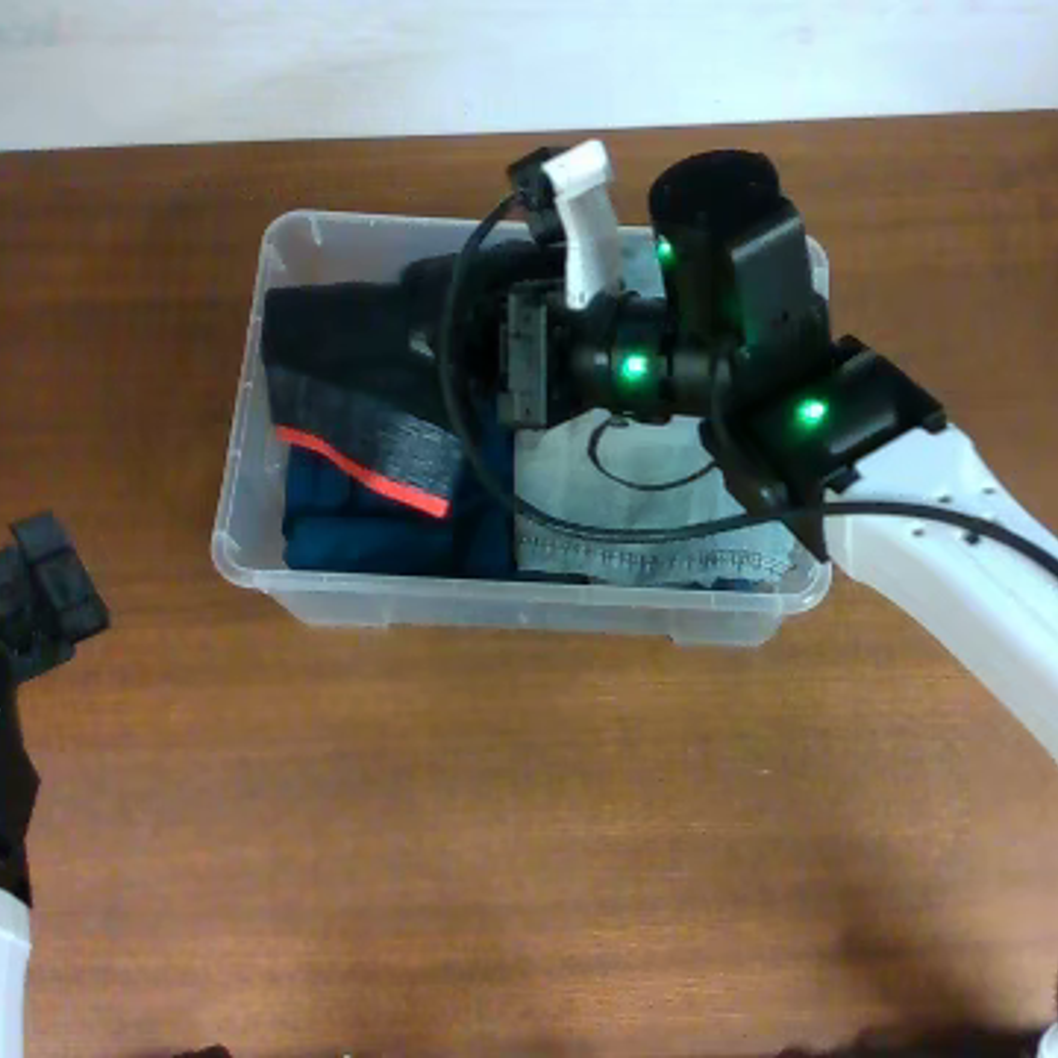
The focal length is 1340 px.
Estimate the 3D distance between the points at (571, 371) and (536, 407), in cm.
2.8
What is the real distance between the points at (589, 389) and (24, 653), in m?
0.305
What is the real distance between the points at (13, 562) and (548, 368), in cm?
27.2
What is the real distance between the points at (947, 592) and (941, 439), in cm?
6.9
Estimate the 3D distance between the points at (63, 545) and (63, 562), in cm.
1.0
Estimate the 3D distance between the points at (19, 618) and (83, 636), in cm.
4.2
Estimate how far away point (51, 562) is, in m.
0.670
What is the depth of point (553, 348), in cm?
63.6
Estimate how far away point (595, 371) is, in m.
0.643
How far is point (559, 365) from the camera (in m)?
0.645
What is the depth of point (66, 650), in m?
0.666
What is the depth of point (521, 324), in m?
0.626
